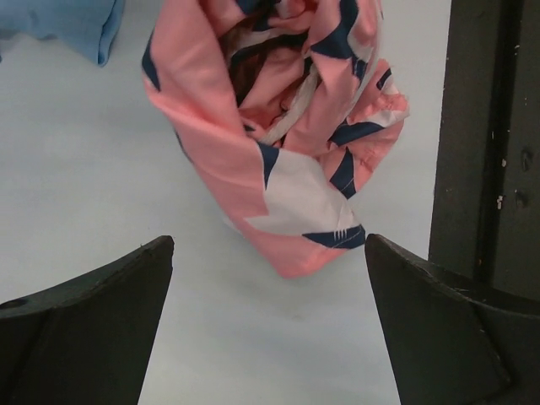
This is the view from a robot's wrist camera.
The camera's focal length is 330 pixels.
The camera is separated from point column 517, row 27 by two hundred twenty-three millimetres.
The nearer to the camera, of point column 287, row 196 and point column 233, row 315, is point column 287, row 196.
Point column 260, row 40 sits one hundred seventy-seven millimetres from the camera.
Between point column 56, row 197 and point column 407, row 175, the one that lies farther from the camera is point column 56, row 197.
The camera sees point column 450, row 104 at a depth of two hundred forty millimetres.
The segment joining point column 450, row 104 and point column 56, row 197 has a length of three hundred eighty-five millimetres.
